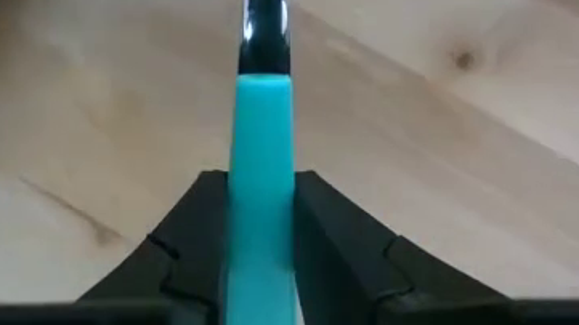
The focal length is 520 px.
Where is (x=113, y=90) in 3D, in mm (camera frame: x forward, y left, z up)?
(148, 52, 21)

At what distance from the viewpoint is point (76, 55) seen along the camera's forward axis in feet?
0.472

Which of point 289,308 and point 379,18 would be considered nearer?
point 289,308

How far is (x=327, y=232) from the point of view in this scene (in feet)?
0.263

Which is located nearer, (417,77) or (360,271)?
(360,271)

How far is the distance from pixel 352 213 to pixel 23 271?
0.134 meters

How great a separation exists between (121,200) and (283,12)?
9.2 centimetres

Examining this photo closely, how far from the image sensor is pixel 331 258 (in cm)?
7.8

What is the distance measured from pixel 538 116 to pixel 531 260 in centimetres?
4.4

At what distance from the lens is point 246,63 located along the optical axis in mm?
95

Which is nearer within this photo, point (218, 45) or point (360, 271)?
point (360, 271)

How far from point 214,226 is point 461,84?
0.310 ft

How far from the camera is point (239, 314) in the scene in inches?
3.84

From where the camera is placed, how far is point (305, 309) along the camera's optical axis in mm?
95

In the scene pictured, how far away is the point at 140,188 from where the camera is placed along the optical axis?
0.160 meters

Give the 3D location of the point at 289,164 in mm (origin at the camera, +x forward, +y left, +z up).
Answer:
(96, 0, 0)

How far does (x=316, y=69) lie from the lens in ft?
0.480

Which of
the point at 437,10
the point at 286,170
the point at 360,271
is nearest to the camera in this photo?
the point at 360,271

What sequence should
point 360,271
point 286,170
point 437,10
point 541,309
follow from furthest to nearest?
point 437,10
point 286,170
point 360,271
point 541,309

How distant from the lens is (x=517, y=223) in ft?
0.535

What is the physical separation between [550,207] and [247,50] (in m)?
0.109

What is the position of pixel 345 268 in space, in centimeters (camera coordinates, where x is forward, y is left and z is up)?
(7.3, -0.7, -1.4)

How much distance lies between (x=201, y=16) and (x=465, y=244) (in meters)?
0.103
